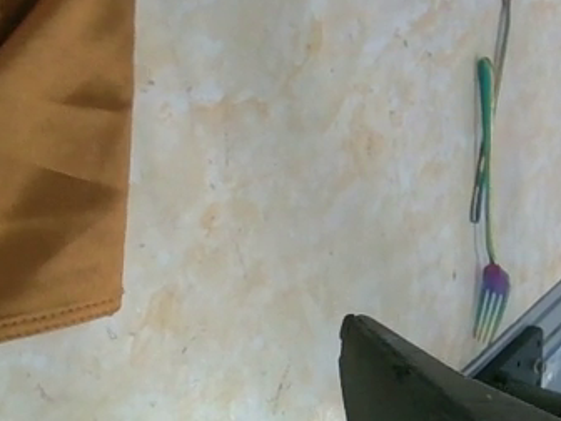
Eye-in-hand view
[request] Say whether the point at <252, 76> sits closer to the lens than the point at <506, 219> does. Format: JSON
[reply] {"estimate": true}
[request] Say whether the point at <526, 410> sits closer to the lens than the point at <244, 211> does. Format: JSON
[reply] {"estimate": true}
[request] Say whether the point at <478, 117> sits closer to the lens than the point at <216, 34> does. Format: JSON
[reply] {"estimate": false}
